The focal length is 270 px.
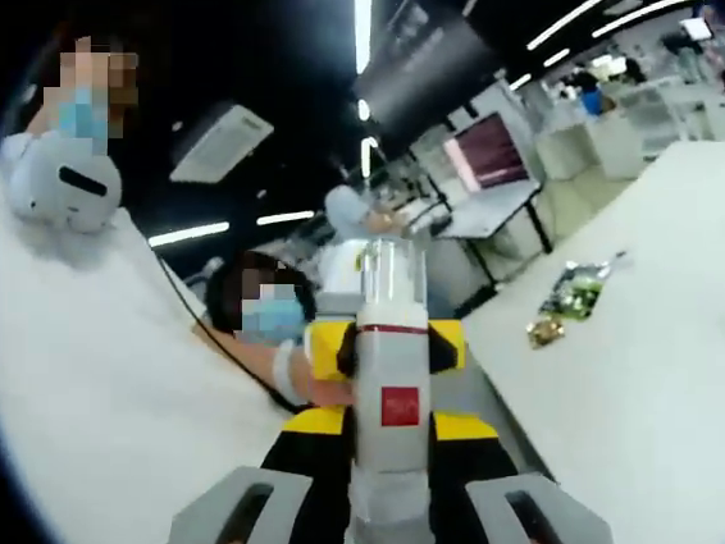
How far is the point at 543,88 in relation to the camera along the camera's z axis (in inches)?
124.14

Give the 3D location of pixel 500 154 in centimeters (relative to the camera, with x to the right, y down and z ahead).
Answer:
(38.5, -34.7, 65.6)

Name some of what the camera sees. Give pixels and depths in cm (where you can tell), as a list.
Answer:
- worktop [659,387]
- tall bottle [392,380]: 9.3 cm
- snack packet [569,300]: 38.0 cm

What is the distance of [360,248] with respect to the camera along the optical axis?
0.723ft

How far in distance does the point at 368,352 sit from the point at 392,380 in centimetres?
1.4

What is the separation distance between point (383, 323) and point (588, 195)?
313.2 cm

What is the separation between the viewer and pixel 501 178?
71.3cm

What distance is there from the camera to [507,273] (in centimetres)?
186.9

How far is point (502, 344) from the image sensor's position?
1.381ft

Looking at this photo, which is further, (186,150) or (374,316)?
(186,150)

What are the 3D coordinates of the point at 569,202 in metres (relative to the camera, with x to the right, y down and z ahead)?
(2.158, -0.776, 2.200)

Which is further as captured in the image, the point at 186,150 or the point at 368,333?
the point at 186,150

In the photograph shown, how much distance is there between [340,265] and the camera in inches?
8.61

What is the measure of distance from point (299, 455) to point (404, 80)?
907mm

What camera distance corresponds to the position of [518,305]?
1.582ft

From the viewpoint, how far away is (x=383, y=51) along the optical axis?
0.653m

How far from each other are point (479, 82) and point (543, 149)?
9.997 feet

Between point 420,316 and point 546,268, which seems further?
point 546,268
